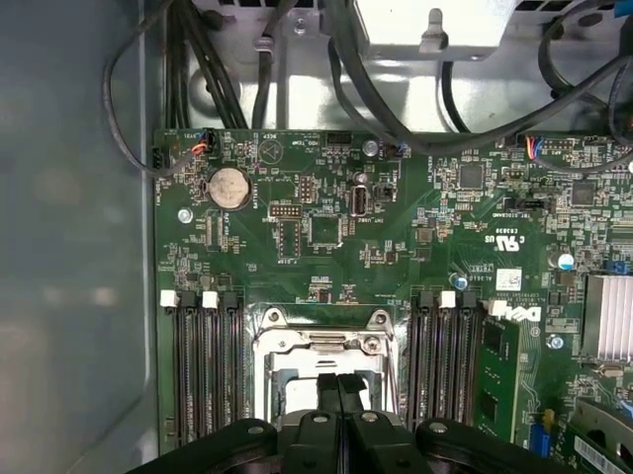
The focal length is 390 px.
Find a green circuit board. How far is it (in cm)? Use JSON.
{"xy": [348, 226], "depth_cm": 20.2}
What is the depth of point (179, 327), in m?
0.20
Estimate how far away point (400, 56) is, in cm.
12.4
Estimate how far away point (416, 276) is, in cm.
20.4
